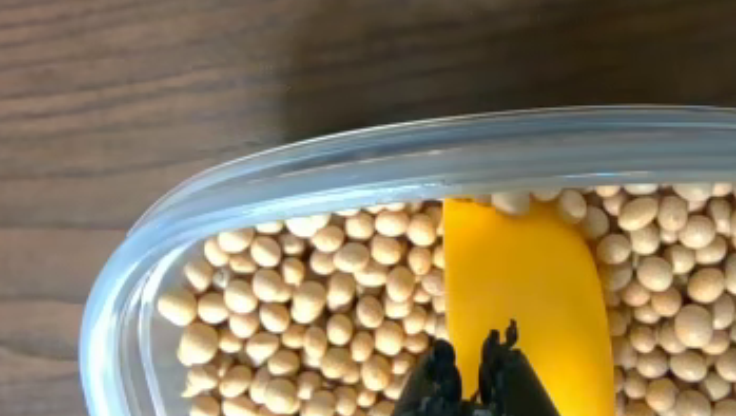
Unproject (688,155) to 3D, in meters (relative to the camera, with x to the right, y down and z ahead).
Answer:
(0.052, -0.008, 0.106)

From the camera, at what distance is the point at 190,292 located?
0.487ft

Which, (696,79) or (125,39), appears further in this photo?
(125,39)

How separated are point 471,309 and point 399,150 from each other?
31 mm

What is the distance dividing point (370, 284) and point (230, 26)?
8.6 cm

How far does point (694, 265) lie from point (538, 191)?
1.37 inches

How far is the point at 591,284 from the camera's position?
0.414 feet

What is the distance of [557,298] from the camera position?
0.12 meters

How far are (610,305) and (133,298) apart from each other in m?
0.09

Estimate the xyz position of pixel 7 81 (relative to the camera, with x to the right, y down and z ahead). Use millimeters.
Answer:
(-103, -37, 208)

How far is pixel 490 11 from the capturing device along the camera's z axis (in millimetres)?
171

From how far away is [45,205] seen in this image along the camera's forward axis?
0.721ft

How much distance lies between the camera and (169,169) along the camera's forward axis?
206mm

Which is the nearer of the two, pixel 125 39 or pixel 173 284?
pixel 173 284

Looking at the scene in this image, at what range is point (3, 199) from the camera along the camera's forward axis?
0.730 ft

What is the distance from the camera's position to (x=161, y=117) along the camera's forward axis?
0.661 feet

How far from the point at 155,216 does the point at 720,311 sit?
0.361 feet

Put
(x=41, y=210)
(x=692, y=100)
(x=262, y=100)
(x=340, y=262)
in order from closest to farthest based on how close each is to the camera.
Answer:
(x=340, y=262) < (x=692, y=100) < (x=262, y=100) < (x=41, y=210)

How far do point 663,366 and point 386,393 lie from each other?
5.8 cm

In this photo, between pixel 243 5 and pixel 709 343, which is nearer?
pixel 709 343

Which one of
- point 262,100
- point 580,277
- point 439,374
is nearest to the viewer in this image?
point 439,374

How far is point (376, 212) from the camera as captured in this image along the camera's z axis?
142mm

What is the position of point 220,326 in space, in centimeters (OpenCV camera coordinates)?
(-3.1, 2.5, 15.4)
